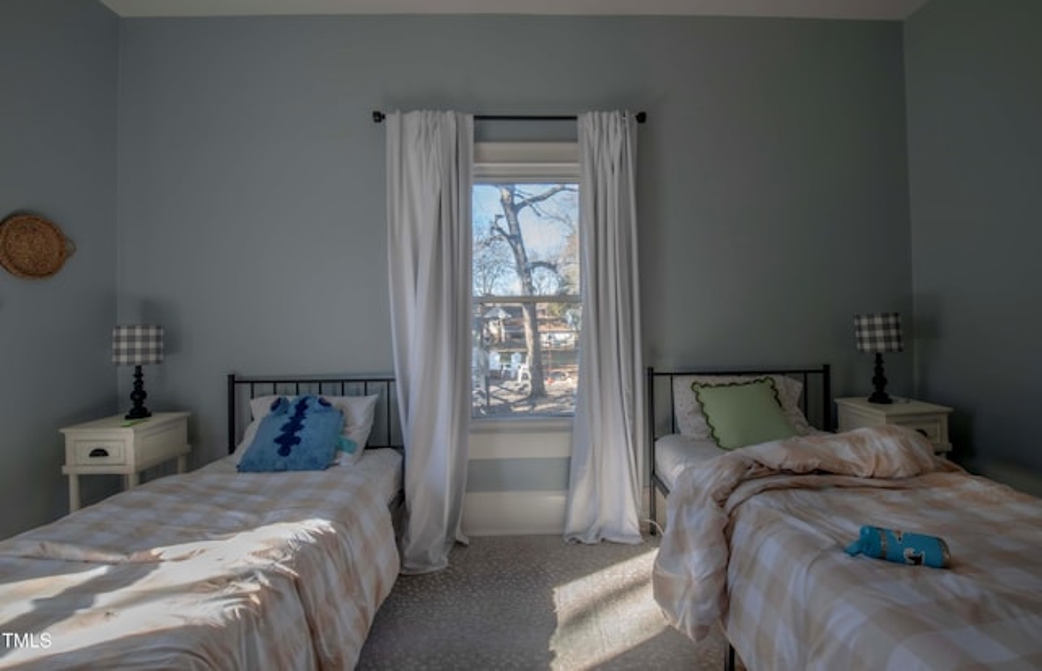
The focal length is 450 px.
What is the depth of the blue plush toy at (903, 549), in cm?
119.1
